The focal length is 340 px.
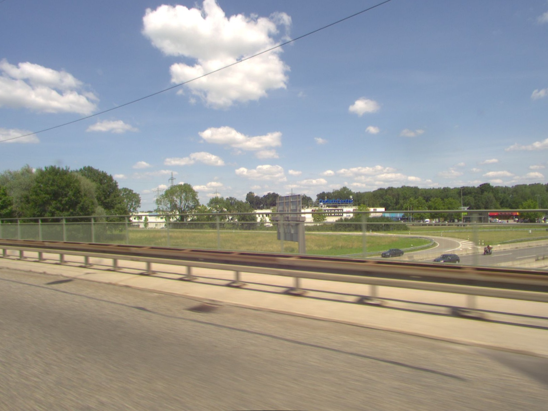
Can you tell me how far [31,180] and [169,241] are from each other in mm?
76183

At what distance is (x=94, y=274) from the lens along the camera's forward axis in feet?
26.7

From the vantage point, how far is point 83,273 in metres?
8.34

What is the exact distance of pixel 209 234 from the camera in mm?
11405

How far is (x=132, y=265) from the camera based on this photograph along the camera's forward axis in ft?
30.9

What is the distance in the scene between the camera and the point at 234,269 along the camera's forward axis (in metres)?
6.15

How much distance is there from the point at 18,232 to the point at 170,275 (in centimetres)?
1630

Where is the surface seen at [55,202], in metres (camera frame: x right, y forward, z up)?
(-40.47, 61.22, 0.48)

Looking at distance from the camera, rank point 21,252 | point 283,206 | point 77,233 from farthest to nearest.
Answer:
point 283,206, point 77,233, point 21,252

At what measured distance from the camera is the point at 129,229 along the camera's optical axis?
13.5 m

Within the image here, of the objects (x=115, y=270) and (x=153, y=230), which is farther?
(x=153, y=230)

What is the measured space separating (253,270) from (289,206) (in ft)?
83.8

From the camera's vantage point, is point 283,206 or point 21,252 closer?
point 21,252

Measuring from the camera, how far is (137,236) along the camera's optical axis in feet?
43.8

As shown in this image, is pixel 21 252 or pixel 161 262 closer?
pixel 161 262

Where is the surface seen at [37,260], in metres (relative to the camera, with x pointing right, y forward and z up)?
(-7.63, 10.59, -1.71)

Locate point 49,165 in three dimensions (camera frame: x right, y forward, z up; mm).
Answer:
(-44853, 66125, 7579)

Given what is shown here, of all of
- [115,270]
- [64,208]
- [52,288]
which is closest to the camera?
[52,288]

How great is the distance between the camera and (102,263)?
9726 mm

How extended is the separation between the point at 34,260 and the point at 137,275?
5.25 m

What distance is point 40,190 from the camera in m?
61.7

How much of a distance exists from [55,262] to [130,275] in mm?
3870

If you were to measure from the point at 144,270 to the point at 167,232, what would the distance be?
12.4 feet
